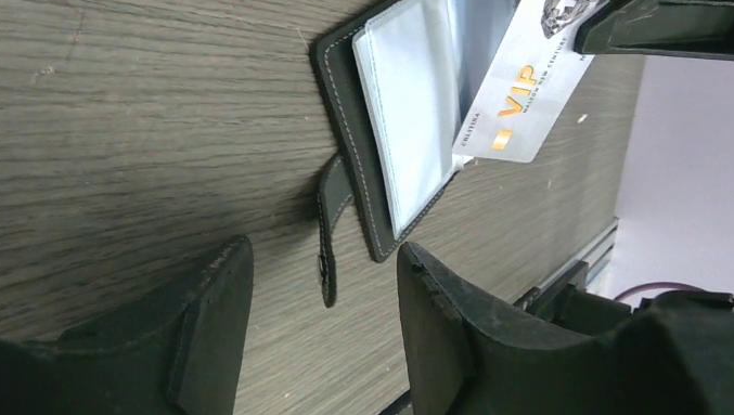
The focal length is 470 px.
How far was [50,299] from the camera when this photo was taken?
105mm

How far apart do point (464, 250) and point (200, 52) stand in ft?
0.699

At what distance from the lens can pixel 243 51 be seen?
0.133 metres

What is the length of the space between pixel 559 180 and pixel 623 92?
0.759 feet

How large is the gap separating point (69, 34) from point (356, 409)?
201 mm

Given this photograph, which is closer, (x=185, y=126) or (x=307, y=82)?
(x=185, y=126)

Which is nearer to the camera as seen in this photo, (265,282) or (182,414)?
(182,414)

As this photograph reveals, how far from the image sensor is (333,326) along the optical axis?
20.0 centimetres

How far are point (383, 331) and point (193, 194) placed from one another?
13.6cm

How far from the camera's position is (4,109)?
3.51 inches

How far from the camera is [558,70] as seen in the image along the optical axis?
22.9 centimetres

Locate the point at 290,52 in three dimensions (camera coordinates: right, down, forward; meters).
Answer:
(-0.025, -0.050, 0.148)

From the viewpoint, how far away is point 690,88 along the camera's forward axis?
643 millimetres

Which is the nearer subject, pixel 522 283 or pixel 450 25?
pixel 450 25

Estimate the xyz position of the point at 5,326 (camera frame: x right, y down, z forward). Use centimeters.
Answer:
(-8.1, 2.7, 9.8)

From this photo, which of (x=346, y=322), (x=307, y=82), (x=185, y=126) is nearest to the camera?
(x=185, y=126)

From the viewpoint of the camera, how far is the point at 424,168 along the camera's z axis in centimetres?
21.6

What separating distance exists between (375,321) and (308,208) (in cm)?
8.3

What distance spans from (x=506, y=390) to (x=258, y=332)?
0.398ft

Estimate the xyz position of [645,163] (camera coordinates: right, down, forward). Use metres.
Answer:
(0.395, -0.064, 0.695)

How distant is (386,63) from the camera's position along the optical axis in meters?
0.177

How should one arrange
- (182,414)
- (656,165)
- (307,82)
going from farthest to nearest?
1. (656,165)
2. (307,82)
3. (182,414)

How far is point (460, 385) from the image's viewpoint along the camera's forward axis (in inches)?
3.05
